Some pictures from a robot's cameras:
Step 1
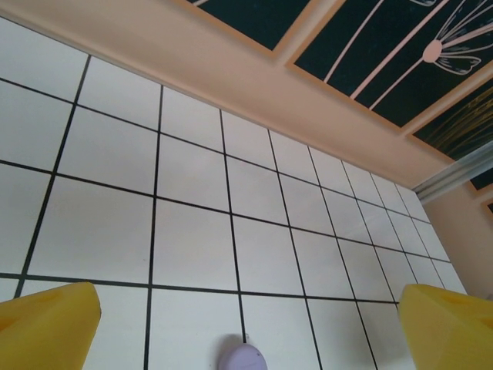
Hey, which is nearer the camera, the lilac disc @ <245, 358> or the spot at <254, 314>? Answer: The lilac disc @ <245, 358>.
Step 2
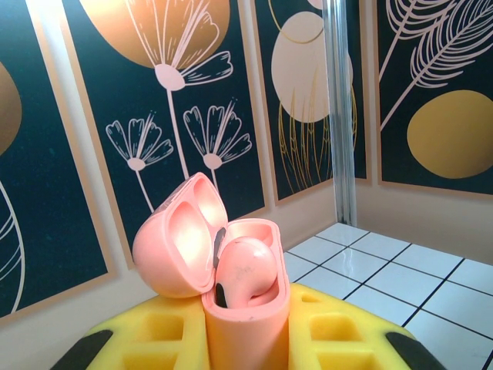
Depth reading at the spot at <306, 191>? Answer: Around 30.8 in.
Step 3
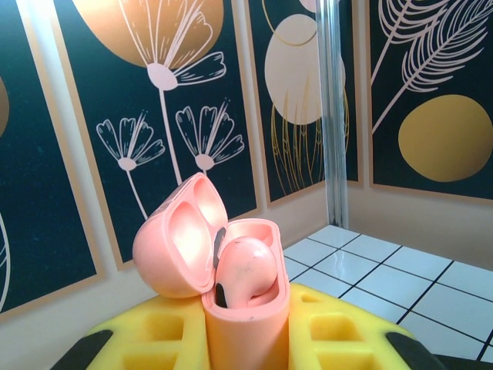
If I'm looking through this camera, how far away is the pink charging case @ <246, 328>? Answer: Around 2.6 in.
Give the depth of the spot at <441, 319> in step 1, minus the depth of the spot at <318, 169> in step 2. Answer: -28.6 in.
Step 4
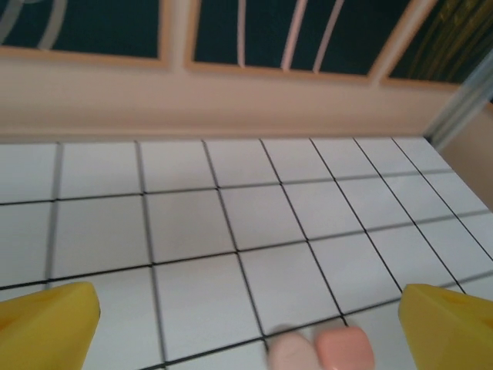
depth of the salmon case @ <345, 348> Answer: Around 12.0 in.
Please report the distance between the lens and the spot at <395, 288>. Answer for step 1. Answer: Around 20.1 in.
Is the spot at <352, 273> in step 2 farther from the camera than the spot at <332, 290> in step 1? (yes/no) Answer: Yes.
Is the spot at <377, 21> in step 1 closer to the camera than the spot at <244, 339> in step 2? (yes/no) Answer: No.
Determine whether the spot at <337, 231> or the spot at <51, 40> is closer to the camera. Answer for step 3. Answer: The spot at <51, 40>.
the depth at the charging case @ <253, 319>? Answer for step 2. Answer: Around 2.6 in.
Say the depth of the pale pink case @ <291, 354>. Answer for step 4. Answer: Around 11.4 in.
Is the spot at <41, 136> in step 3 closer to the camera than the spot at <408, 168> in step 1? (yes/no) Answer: Yes.
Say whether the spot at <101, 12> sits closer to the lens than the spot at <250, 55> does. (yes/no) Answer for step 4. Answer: Yes.
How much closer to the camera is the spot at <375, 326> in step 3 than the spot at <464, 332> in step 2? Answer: 14.2 in.
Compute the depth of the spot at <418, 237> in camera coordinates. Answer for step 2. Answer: Around 28.8 in.
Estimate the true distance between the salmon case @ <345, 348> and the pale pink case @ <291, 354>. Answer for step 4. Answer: Around 2.3 in.
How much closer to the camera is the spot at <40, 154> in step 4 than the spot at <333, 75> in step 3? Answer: 14.4 in.
